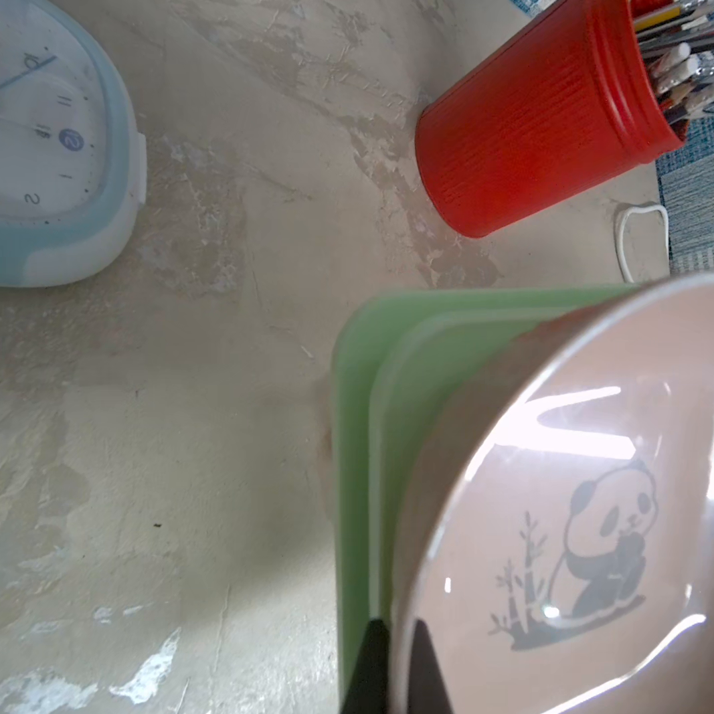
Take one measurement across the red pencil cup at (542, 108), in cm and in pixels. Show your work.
Real span ~ 15.1 cm
Edge pixels: (417, 163), (643, 64)
Apparent span = sqrt((643 - 417)**2 + (163 - 64)**2) = 247 px
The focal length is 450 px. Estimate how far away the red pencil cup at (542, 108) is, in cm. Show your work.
Distance = focal length * real span / apparent span = 450 * 15.1 / 247 = 27.5 cm
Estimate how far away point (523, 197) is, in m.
0.315
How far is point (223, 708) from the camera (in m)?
0.207
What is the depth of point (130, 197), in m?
0.180
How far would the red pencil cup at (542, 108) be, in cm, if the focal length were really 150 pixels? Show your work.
Distance = focal length * real span / apparent span = 150 * 15.1 / 247 = 9.2 cm
